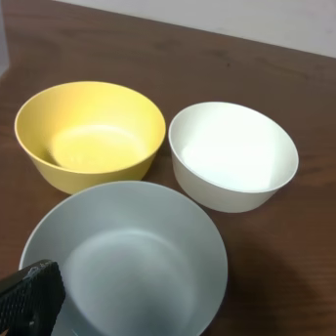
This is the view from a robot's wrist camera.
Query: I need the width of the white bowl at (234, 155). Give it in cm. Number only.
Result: 11.6
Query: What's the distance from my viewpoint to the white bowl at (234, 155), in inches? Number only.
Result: 13.3
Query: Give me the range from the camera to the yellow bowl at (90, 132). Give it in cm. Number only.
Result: 31.6
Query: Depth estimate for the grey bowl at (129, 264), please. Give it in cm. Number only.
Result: 23.3
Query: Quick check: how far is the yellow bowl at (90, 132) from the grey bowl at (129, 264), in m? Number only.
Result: 0.149
